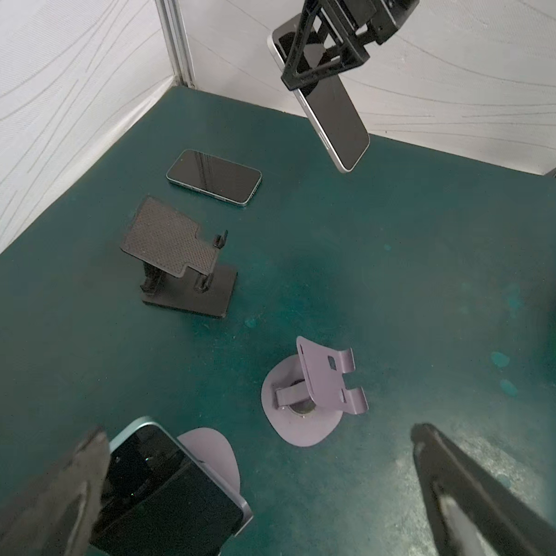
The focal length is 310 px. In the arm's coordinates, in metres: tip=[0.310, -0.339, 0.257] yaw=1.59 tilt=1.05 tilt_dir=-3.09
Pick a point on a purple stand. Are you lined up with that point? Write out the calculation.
Purple stand: at (212, 450)
Going straight down, the gripper lands at: (272, 474)
Gap right in the picture ≈ -0.060 m
Gap up in the picture ≈ 0.020 m
Picture right, in the arm's axes = (cos(yaw), sin(yaw)) = (cos(1.59), sin(1.59)) = (-0.019, 1.000)
Picture up, in the arm's axes = (-sin(yaw), cos(yaw)) = (-1.000, -0.019)
Move = gap right * picture right + gap up * picture up = -0.060 * (-0.019, 1.000) + 0.020 * (-1.000, -0.019) = (-0.019, -0.060) m
New position = tip + move = (0.310, -0.339) + (-0.019, -0.060) = (0.291, -0.399) m
Length of the move = sqrt((-0.019)^2 + (-0.060)^2) = 0.063 m
Lined up (within 0.02 m)? 0.063 >= 0.02, so no
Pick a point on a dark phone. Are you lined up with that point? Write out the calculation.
Dark phone: at (167, 481)
Going straight down, the gripper lands at: (272, 474)
Gap right in the picture ≈ -0.068 m
Gap up in the picture ≈ -0.006 m
Picture right, in the arm's axes = (cos(yaw), sin(yaw)) = (cos(1.59), sin(1.59)) = (-0.019, 1.000)
Picture up, in the arm's axes = (-sin(yaw), cos(yaw)) = (-1.000, -0.019)
Move = gap right * picture right + gap up * picture up = -0.068 * (-0.019, 1.000) + (-0.006) * (-1.000, -0.019) = (0.007, -0.068) m
New position = tip + move = (0.310, -0.339) + (0.007, -0.068) = (0.317, -0.407) m
Length of the move = sqrt(0.007^2 + (-0.068)^2) = 0.068 m
Lined up (within 0.02 m)? 0.068 >= 0.02, so no
